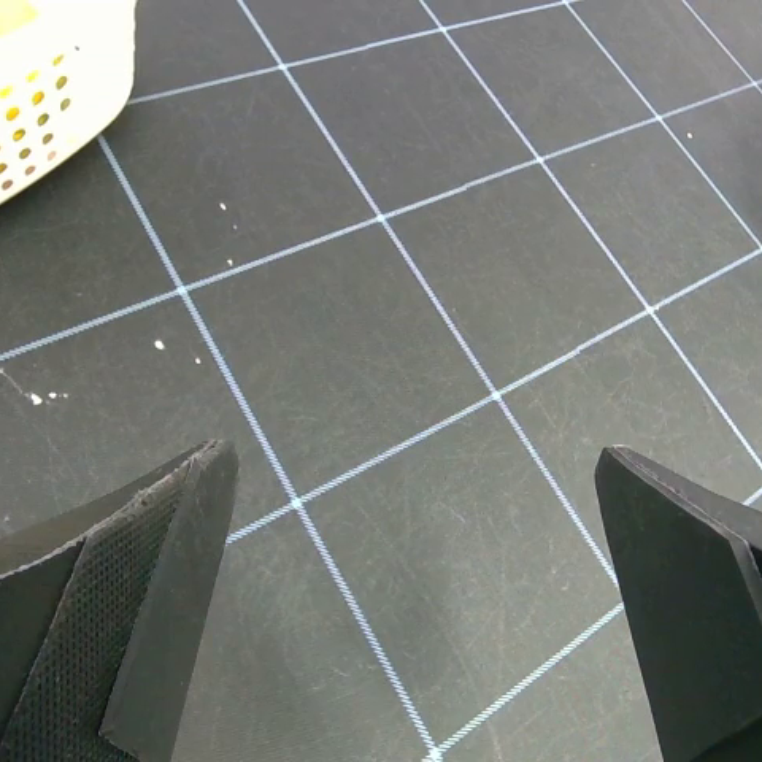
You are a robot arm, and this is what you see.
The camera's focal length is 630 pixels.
Question: Should the end effector go left or right so it's aligned with the white basket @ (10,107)?
Answer: The answer is left.

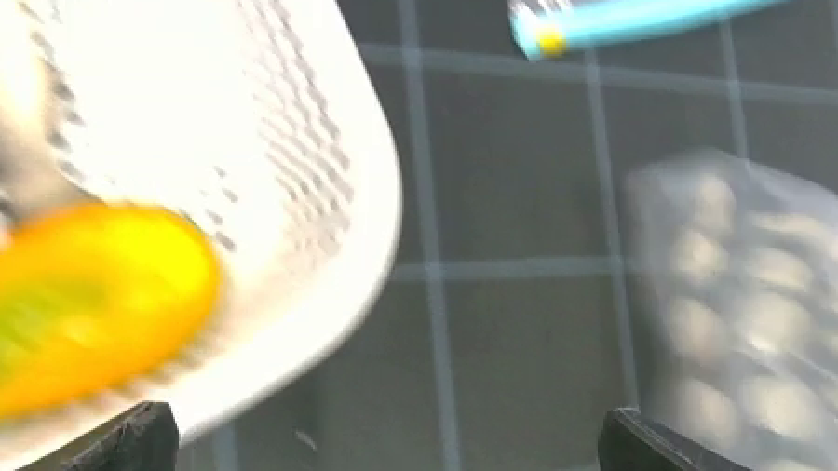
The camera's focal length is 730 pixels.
Question: Should the end effector go left or right so it's aligned with the white basket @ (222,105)?
Answer: The answer is left.

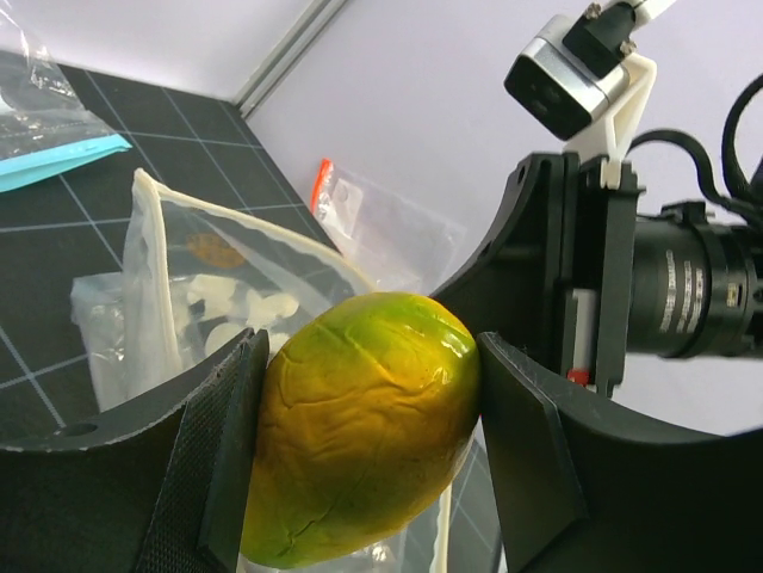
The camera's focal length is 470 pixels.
Question: Should the end effector go left or right so it's aligned with the bag @ (51,136)?
Answer: The answer is left.

